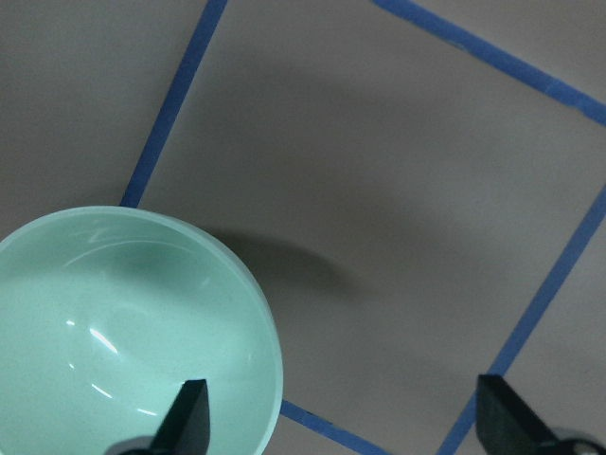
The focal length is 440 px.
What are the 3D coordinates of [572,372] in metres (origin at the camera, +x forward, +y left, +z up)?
(0.252, -0.153, -0.082)

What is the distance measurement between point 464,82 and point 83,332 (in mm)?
250

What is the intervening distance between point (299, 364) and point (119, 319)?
0.107 metres

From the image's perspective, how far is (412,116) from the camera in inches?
9.26

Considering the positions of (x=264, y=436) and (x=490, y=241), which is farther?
(x=490, y=241)

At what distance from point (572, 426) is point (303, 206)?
204 millimetres

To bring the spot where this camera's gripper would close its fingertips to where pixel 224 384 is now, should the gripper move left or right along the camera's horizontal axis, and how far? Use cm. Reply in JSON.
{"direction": "left", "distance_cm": 5.8}

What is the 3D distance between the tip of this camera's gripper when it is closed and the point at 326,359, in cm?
10.2

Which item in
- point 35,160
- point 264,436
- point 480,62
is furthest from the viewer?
point 35,160

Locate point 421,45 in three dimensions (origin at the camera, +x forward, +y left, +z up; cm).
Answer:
(22.9, -6.1, 9.6)

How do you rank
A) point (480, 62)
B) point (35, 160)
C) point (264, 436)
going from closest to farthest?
point (264, 436) < point (480, 62) < point (35, 160)

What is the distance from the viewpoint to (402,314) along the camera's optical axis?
252mm

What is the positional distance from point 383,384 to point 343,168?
5.08 inches

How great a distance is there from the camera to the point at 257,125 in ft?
0.790

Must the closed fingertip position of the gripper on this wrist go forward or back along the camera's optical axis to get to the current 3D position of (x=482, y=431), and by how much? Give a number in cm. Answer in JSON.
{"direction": "back", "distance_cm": 1.9}

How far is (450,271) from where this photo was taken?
247 mm

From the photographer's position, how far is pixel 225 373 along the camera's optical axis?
9.84 inches

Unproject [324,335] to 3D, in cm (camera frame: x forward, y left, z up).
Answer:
(25.7, -1.1, -6.2)

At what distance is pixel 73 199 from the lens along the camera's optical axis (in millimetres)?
252

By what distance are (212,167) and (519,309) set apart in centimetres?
19.0

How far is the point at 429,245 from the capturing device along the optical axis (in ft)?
0.806

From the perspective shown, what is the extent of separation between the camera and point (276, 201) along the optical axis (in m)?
0.247

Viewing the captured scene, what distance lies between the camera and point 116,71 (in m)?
0.240

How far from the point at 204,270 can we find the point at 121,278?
0.153 feet

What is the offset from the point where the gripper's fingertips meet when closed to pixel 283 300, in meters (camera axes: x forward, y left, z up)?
(0.095, 0.025, 0.016)

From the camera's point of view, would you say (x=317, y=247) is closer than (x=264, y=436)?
No
